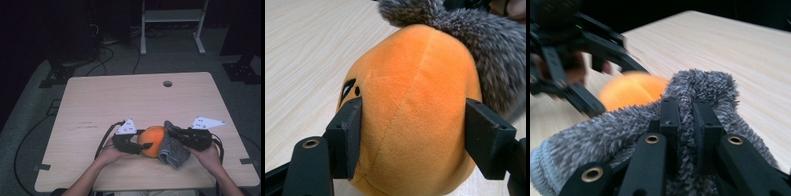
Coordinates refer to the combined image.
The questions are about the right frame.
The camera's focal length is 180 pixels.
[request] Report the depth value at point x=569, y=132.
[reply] 0.086 m.
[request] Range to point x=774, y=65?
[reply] Its depth is about 0.332 m.
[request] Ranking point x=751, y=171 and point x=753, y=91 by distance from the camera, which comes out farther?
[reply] Point x=753, y=91 is the farther one.
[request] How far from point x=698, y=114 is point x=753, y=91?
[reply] Around 0.242 m.
